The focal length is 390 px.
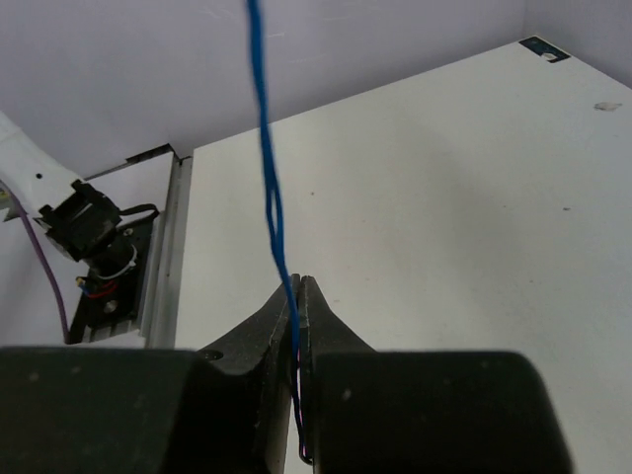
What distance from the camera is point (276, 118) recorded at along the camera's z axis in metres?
0.795

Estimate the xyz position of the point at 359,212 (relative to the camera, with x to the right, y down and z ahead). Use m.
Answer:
(0.060, -0.041, 0.533)

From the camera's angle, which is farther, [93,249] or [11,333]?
[11,333]

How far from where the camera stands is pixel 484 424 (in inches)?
1.17

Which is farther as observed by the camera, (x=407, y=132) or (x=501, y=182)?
(x=407, y=132)

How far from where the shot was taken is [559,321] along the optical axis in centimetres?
36.5

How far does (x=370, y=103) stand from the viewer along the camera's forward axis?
71.8cm

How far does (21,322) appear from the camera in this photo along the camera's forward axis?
56.7 centimetres

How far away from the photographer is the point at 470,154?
1.814 ft

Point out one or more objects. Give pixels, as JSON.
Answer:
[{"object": "thin blue cable", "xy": [264, 148]}]

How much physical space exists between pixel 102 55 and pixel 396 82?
0.532 m

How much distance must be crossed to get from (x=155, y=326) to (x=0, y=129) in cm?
28.1

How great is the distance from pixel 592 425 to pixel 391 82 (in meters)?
0.671

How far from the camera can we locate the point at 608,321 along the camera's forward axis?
1.158 feet

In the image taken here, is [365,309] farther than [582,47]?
No

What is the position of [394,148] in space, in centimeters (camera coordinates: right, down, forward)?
(12.3, -14.8, 60.8)

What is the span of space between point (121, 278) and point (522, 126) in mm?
629

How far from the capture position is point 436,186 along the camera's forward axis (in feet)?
1.733
